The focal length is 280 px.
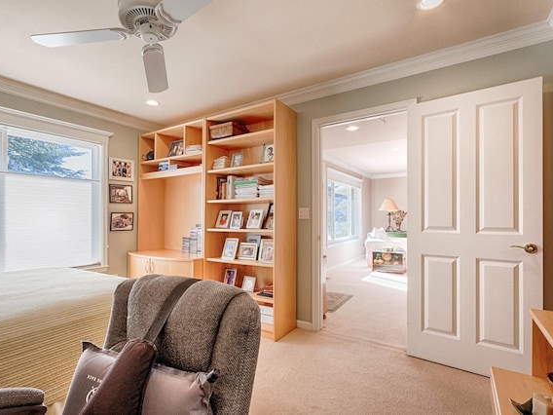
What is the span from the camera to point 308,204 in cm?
303

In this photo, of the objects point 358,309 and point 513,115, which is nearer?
point 513,115

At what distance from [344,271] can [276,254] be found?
409 centimetres

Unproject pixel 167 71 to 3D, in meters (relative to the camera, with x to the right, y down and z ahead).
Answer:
(-0.99, -1.23, 2.58)

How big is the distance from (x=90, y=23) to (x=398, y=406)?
3.21 m

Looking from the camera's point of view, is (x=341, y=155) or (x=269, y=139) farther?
(x=341, y=155)

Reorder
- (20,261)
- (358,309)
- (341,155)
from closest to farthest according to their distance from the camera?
(20,261), (358,309), (341,155)

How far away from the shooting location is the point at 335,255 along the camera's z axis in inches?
269

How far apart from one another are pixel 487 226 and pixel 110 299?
8.69 ft

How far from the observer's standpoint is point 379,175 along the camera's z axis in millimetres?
8972

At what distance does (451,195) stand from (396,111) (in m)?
0.89

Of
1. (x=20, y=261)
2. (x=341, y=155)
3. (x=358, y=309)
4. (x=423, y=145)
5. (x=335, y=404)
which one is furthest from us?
(x=341, y=155)

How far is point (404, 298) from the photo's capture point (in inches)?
166

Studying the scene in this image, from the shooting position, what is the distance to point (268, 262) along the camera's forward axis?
9.46 ft

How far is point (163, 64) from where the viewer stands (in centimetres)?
176

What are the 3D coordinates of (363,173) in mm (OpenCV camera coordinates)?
(2617, -1009, 8591)

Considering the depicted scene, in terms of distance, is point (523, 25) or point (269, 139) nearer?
point (523, 25)

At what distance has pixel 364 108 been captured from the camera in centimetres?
274

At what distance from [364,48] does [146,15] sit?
5.24ft

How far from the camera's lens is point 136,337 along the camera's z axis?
1.05m

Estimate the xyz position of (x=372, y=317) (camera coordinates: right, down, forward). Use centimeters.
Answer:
(115, 132, 344)

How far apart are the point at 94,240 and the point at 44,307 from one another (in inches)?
87.6

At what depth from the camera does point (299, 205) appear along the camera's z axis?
3085 millimetres
